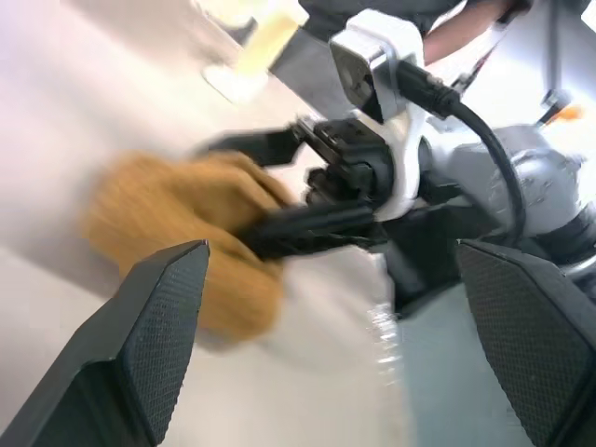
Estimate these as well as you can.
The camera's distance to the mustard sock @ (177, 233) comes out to 136 millimetres.
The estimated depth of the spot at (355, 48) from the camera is 165 millimetres.
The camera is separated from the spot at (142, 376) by 63 millimetres.
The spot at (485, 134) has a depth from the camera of 149 millimetres.
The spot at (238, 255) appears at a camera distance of 153 millimetres.
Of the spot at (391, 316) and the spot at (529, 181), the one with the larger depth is the spot at (391, 316).
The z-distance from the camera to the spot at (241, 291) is 143 millimetres.
